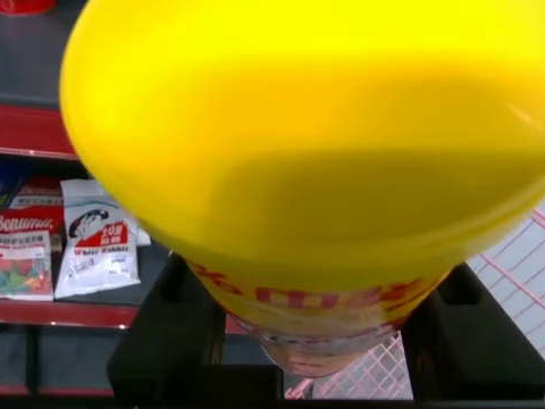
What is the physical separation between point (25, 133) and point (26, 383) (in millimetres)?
871

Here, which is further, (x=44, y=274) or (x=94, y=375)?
(x=94, y=375)

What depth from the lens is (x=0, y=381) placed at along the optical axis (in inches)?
36.23

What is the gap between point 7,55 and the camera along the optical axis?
1.133 feet

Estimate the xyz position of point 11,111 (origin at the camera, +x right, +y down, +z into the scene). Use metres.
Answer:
(-0.211, -0.075, 0.303)

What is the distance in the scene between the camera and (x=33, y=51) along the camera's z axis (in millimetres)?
354

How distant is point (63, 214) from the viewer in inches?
26.92

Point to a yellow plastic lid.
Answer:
[334,135]

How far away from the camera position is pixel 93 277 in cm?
64.4

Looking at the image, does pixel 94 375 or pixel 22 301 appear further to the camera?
pixel 94 375

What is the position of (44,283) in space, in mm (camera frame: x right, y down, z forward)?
(-387, 134, 637)

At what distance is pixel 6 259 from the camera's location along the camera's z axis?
0.64 metres

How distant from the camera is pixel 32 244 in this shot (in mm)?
649

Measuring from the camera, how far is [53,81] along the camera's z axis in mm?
326

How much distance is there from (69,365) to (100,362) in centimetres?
7.7

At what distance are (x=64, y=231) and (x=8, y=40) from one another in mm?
393

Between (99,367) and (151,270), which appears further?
(99,367)

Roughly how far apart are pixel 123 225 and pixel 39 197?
191 millimetres
